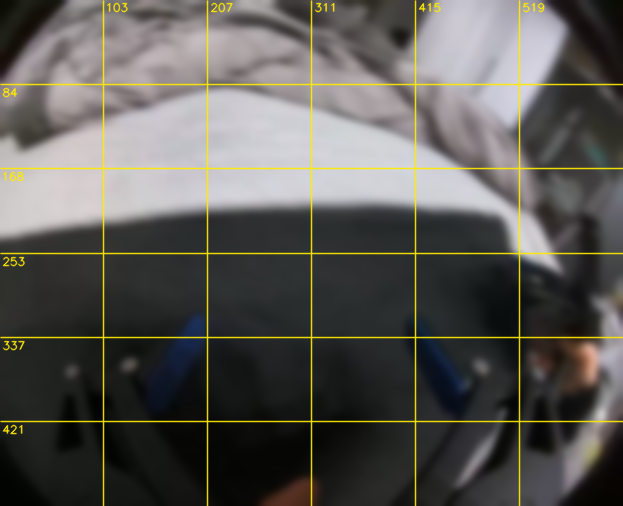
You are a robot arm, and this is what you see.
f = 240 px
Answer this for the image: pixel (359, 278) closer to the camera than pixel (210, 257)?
No

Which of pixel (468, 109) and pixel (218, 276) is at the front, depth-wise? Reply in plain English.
Pixel (218, 276), I think.

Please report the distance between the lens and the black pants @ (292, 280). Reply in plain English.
Roughly 18.2 centimeters from the viewpoint.

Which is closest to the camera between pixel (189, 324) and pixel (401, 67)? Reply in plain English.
Should be pixel (189, 324).

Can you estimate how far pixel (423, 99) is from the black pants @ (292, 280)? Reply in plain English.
It comes to 47.9 centimeters.

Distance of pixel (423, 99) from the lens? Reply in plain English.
It's about 39.0 centimeters away.

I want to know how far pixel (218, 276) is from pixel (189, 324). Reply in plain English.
approx 6.8 centimeters

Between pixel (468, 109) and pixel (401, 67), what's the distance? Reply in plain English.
Approximately 18.3 centimeters.

